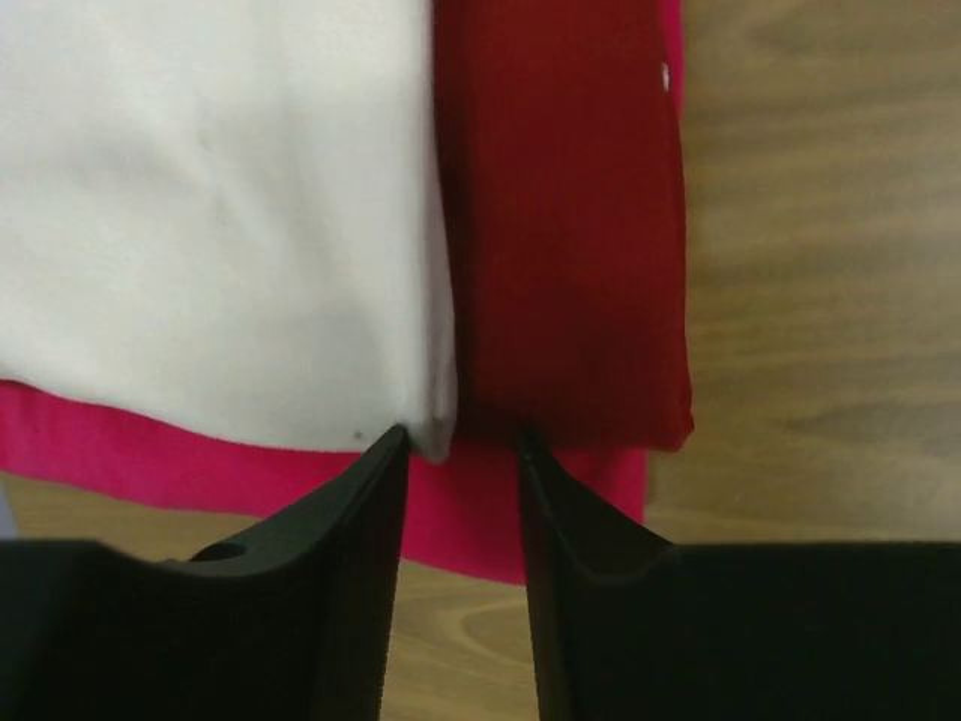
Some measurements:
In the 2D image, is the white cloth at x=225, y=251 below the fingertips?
no
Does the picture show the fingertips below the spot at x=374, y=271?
yes
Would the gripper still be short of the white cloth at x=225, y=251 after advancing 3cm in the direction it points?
yes
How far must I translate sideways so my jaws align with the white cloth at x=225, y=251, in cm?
left by 7.2cm
